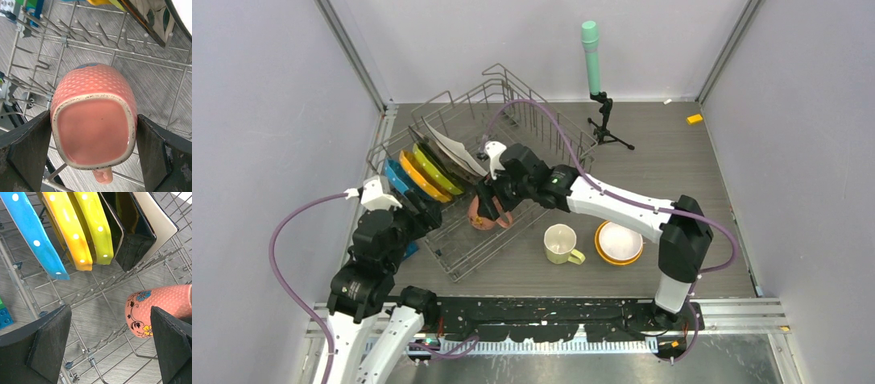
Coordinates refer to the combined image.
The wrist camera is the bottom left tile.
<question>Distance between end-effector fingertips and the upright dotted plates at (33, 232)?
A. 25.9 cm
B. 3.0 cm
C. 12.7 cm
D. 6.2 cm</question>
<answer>C</answer>
